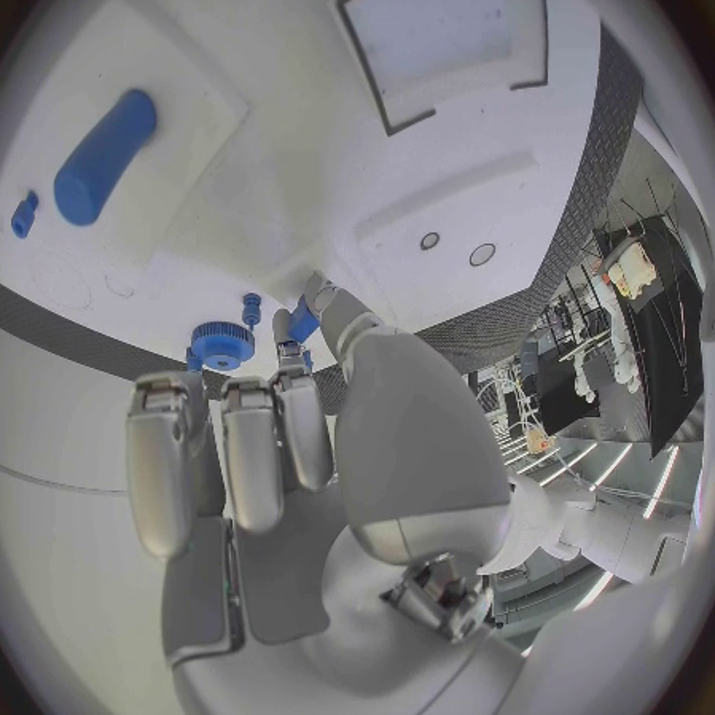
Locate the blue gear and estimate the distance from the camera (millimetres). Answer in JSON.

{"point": [220, 344], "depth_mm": 169}

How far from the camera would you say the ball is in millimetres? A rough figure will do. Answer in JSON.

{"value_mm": null}

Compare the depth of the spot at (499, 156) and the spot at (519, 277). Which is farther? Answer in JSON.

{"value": "spot at (519, 277)"}

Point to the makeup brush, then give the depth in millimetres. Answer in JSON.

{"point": null, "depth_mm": null}

